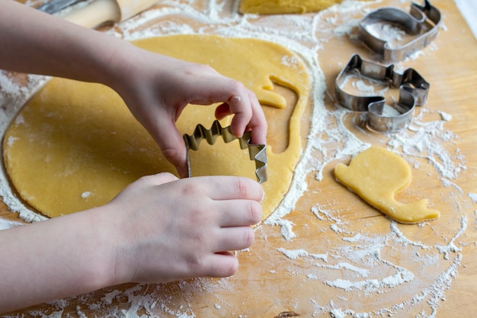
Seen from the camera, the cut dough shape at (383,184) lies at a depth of 501 millimetres.
